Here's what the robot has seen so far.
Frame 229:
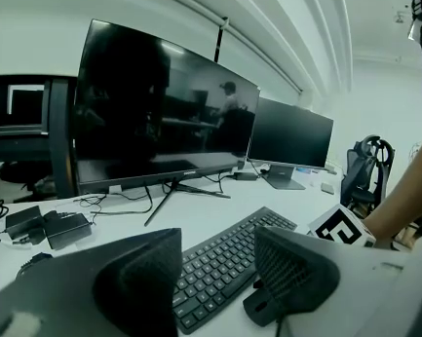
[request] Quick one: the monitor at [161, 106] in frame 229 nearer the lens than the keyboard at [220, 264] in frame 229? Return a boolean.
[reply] False
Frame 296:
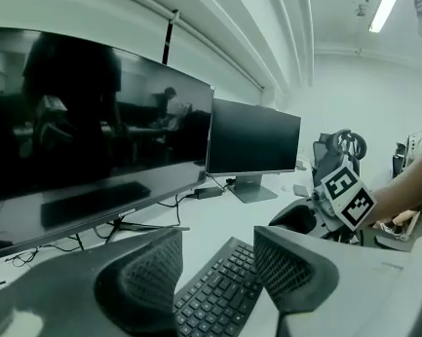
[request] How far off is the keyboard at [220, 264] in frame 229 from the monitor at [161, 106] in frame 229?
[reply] 0.385 metres
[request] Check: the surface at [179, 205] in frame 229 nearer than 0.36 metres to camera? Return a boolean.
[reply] False
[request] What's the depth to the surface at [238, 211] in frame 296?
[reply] 0.582 metres
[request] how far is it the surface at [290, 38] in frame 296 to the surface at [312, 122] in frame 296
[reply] 1.977 metres
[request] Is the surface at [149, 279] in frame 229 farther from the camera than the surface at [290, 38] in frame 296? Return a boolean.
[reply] False
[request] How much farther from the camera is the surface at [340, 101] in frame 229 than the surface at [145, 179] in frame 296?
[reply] 1.749 metres
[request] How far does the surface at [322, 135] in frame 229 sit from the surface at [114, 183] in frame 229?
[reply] 1.006 metres
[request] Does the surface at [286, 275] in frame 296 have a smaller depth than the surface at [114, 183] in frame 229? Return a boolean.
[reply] True
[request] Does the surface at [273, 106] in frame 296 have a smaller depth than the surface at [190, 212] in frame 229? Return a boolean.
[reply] False
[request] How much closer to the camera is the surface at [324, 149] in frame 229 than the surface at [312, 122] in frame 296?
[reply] 1.707 metres
